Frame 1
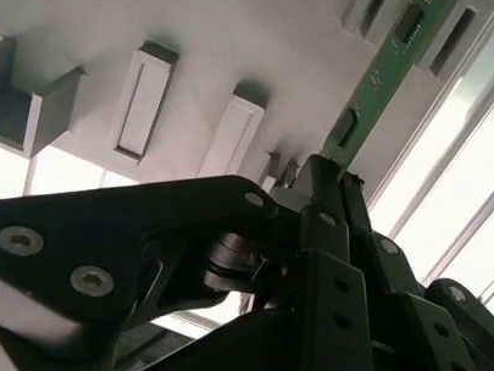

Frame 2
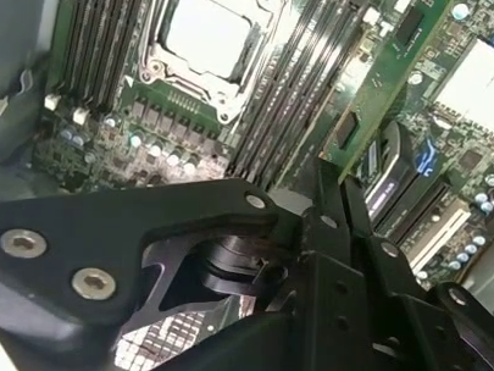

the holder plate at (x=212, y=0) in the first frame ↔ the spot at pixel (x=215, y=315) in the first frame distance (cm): 20.0
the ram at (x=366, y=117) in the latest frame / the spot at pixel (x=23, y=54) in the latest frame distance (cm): 23.2
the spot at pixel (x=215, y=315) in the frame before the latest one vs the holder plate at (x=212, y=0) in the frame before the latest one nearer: holder plate at (x=212, y=0) in the frame before the latest one
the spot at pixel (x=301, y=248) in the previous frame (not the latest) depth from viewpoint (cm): 10.9
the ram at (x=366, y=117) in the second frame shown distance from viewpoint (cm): 17.7
